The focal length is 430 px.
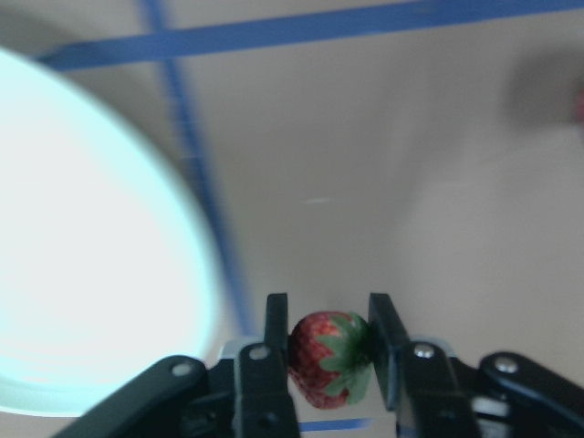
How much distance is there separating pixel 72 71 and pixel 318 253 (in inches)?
5.22

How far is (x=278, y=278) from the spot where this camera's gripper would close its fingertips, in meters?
0.067

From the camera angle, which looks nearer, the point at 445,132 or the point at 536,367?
the point at 536,367

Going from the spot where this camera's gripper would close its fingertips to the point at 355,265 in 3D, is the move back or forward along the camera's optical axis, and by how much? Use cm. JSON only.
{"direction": "forward", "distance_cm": 5.8}

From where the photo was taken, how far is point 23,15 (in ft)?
0.519

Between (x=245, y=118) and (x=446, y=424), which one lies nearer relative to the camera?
(x=446, y=424)

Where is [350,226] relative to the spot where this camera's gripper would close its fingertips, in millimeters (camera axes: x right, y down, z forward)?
(13, -34, 47)

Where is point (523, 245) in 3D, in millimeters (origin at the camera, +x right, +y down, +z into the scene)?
(112, 14, 213)

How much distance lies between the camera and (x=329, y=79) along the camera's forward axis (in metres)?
0.172

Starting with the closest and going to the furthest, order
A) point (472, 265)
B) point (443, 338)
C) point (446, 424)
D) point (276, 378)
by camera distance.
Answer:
point (446, 424)
point (276, 378)
point (472, 265)
point (443, 338)

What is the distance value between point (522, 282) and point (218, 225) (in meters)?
0.160

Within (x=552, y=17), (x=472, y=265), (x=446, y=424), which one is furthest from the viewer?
(x=472, y=265)

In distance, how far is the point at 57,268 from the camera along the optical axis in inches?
8.33

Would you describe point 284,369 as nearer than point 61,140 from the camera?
Yes

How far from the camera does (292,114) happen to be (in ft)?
0.586

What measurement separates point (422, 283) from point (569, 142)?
94 millimetres

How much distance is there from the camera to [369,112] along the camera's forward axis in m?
0.179

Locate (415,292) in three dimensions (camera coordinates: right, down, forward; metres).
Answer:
(0.062, 0.040, 0.227)

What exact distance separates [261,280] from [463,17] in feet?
0.487

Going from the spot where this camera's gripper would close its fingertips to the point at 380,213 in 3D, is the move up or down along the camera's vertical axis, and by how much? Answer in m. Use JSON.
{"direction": "up", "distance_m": 0.040}

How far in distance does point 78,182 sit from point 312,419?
0.666ft

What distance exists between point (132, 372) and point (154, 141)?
0.433ft

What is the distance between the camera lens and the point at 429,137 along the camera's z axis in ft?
0.604

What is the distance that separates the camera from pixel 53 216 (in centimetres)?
19.7

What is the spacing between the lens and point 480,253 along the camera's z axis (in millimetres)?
215

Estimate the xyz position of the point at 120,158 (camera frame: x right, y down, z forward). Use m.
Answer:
(-0.074, -0.025, 0.177)

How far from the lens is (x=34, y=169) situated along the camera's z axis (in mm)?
185
